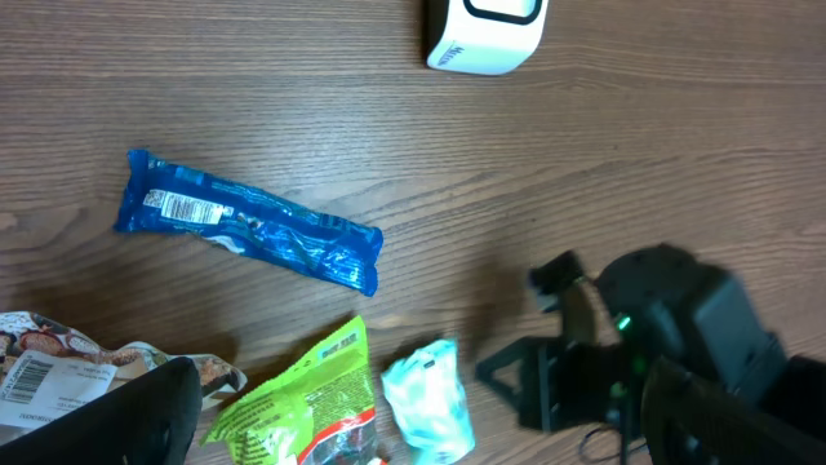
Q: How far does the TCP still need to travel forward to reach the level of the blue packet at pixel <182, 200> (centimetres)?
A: 19.5 centimetres.
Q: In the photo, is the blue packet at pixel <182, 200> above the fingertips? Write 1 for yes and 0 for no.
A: 1.
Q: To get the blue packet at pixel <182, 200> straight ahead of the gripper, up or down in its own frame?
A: Down.
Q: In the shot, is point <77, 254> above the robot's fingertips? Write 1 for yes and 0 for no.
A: 1.
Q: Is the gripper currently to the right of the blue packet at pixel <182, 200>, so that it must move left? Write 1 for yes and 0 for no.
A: 1
